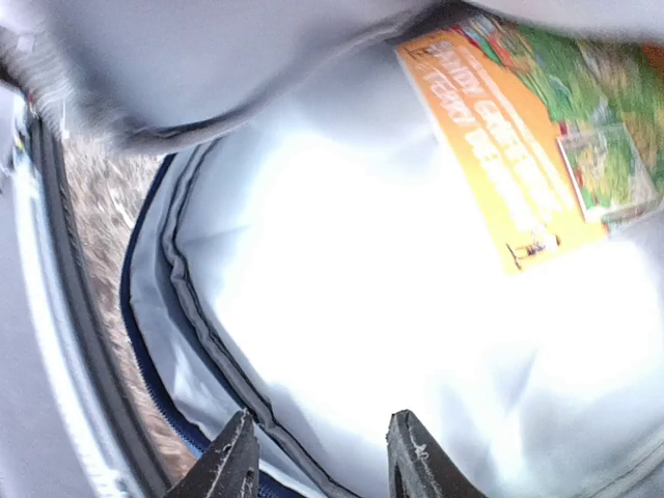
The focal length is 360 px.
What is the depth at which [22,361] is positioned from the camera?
0.309 meters

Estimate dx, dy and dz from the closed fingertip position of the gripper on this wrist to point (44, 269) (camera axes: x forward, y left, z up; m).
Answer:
(0.215, 0.307, 0.030)

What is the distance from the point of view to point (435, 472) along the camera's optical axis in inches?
2.41

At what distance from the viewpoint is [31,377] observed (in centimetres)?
29.9

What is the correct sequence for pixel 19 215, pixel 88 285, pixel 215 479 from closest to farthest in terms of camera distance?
1. pixel 215 479
2. pixel 88 285
3. pixel 19 215

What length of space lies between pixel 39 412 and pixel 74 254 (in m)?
0.197

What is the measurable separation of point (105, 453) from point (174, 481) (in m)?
0.086

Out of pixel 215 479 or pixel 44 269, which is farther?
pixel 44 269

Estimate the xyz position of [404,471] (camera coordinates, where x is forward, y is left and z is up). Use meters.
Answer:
(0.077, -0.021, -0.057)

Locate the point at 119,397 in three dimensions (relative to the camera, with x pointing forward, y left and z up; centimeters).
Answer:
(25.0, 17.2, -12.6)

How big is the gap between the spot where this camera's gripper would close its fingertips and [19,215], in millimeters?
486

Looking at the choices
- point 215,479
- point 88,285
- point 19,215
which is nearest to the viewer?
point 215,479

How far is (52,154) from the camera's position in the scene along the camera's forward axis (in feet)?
1.127

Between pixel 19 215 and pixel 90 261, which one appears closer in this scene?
pixel 90 261

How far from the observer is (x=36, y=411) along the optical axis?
29.0 centimetres

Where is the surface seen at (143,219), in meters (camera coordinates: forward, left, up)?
(0.148, 0.081, 0.014)

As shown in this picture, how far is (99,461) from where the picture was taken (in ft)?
0.817

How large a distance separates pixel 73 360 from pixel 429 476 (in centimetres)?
34.3

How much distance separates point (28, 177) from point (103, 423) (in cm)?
33.5

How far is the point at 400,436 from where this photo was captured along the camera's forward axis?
0.263 feet

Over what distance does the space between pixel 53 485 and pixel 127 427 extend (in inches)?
7.98

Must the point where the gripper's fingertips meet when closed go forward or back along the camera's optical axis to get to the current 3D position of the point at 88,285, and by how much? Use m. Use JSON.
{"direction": "forward", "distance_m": 0.186}

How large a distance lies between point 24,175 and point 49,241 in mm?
150

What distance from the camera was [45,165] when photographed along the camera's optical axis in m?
0.345

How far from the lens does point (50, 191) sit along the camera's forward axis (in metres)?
0.329
